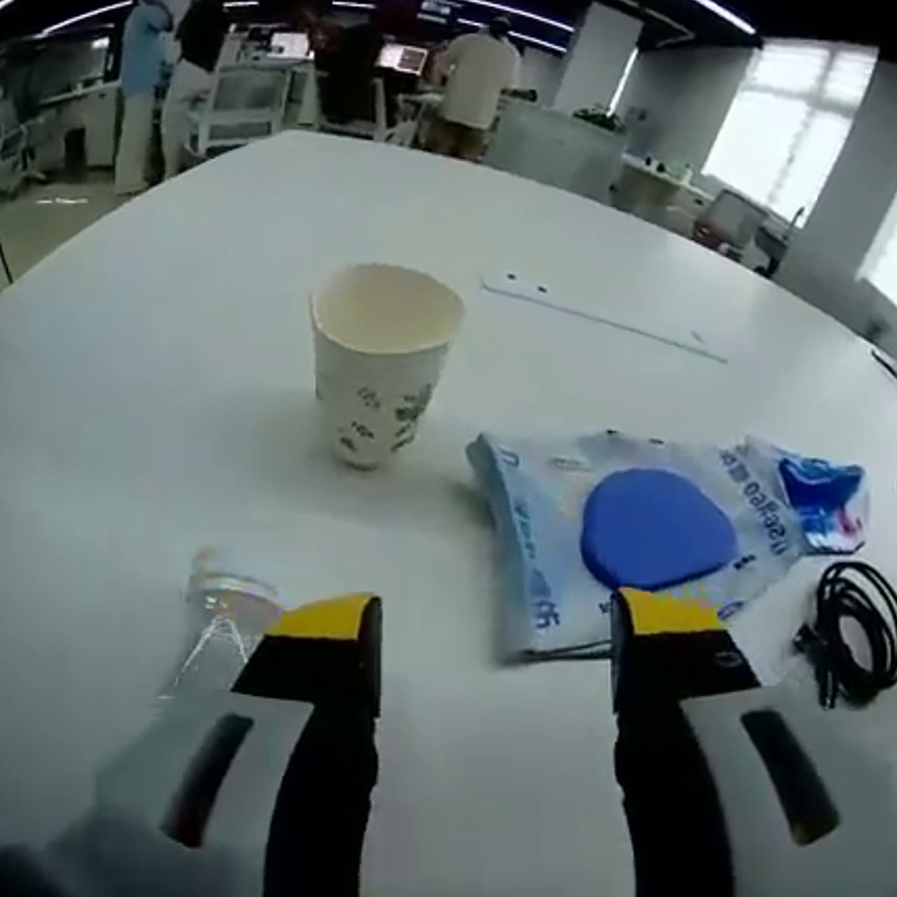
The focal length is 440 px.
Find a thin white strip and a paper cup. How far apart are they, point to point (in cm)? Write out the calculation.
Thin white strip: at (605, 316), depth: about 42.9 cm
Paper cup: at (375, 362), depth: about 15.5 cm
Difference across the image: about 16.8 cm
Depth difference = 42.9 - 15.5 = 27.4 cm
Distance = sqrt(difference across the image^2 + depth difference^2) = sqrt(16.8^2 + 27.4^2) = 32.1 cm
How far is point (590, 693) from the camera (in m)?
0.155
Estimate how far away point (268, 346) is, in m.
0.253
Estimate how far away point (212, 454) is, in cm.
18.4
